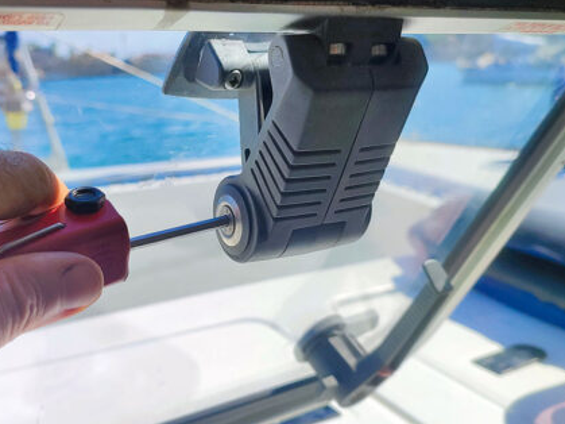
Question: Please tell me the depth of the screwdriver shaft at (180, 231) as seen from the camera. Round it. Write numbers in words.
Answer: Thirty-three centimetres.

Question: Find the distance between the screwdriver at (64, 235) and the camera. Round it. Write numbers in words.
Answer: Twenty-eight centimetres.

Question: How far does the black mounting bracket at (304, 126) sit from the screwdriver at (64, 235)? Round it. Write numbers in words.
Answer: Ten centimetres.

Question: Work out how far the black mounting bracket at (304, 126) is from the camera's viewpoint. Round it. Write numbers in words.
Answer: Twenty-nine centimetres.

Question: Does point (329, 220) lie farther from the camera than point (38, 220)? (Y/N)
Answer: Y.

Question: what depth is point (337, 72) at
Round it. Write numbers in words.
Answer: Twenty-nine centimetres.

